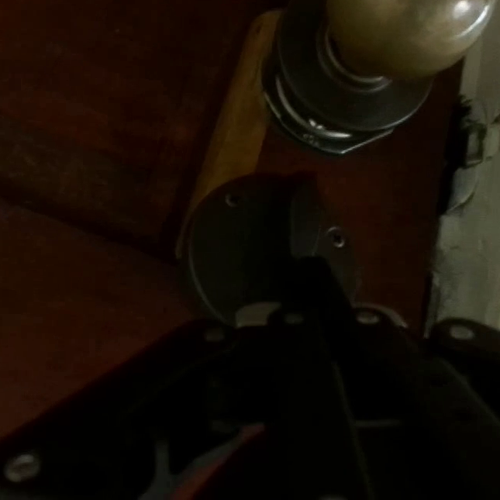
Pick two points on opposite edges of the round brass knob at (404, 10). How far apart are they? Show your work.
Actual size ~ 5.1 cm
Endpoints: (326, 10), (492, 10)
Apparent size = 492 - 326 = 166 px
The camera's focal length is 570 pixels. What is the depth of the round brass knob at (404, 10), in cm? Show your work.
Depth = focal length * actual size / apparent size = 570 * 5.1 / 166 = 17.5 cm
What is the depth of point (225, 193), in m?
0.20
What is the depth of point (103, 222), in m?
0.21
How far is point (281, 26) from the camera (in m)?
0.21
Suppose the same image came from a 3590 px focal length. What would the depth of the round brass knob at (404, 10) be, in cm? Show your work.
Depth = focal length * actual size / apparent size = 3590 * 5.1 / 166 = 110.3 cm
